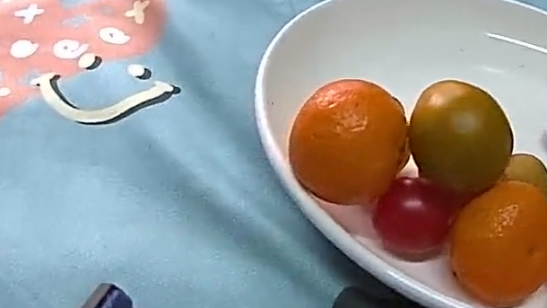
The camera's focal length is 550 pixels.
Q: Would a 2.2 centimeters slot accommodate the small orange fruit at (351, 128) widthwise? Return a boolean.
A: False
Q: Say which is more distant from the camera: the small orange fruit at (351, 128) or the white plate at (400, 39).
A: white plate
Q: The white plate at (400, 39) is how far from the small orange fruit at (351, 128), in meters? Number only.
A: 0.160
